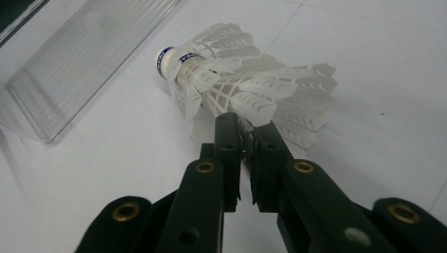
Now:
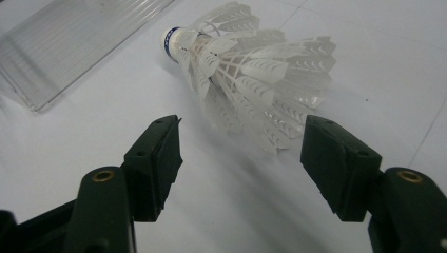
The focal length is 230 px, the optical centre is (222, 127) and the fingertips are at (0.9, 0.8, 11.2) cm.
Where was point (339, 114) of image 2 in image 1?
[349, 133]
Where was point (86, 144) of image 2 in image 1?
[93, 176]
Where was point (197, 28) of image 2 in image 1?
[189, 48]
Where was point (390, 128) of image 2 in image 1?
[412, 148]
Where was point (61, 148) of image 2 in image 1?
[71, 180]
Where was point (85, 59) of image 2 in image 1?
[89, 86]
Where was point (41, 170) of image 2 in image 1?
[55, 203]
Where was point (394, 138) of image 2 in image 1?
[418, 162]
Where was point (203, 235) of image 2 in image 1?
out of view
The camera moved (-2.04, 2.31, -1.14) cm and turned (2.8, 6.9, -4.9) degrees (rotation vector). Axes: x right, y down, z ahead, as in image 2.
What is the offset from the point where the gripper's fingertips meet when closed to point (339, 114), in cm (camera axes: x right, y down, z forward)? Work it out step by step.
Match in image 1: (349, 133)
Lens distortion: small
Corrected for the turn = (349, 133) rotated by (-2.8, -6.9, 4.9) degrees = (314, 153)
Disparity in y = 153 − 114 = 39 px
Pixels from centre = 153 − 127 = 26 px
Depth = (focal length × move down − pixels from centre × move ahead) ÷ disparity = (230 × 2.31 − 26 × (-1.14)) ÷ 39 = (531.3 − (-29.64)) ÷ 39 = 560.94 ÷ 39 = 14.4 cm
Right of the camera = (x − centre x) × depth ÷ focal length = (339 − 222) × 14.4 ÷ 230 = 7.3 cm
Down from the camera = (y − centre y) × depth ÷ focal length = (114 − 127) × 14.4 ÷ 230 = -0.8 cm
Offset = (right, down, depth) − fingertips = (7.3, -0.8, 14.4) − (0.9, 0.8, 11.2) = (6.4, -1.6, 3.2) cm
Between the fingers? no
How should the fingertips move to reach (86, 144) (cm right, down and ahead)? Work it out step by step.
Match in image 1: (93, 176)
Lens distortion: small
Corrected for the turn = (93, 176) rotated by (-2.8, -6.9, 4.9) degrees = (47, 179)
Disparity in x = 47 − 86 = -39 px
Pixels from centre = 47 − 222 = -175 px
Depth = (focal length × move right − pixels from centre × move ahead) ÷ disparity = (230 × (-2.04) − (-175) × (-1.14)) ÷ (-39) = (-469.2 − 199.5) ÷ (-39) = -668.7 ÷ (-39) = 17.1 cm
Right of the camera = (x − centre x) × depth ÷ focal length = (86 − 222) × 17.1 ÷ 230 = -10.1 cm
Down from the camera = (y − centre y) × depth ÷ focal length = (144 − 127) × 17.1 ÷ 230 = 1.3 cm
Offset = (right, down, depth) − fingertips = (-10.1, 1.3, 17.1) − (0.9, 0.8, 11.2) = (-11.0, 0.5, 5.9) cm
Between the fingers? no
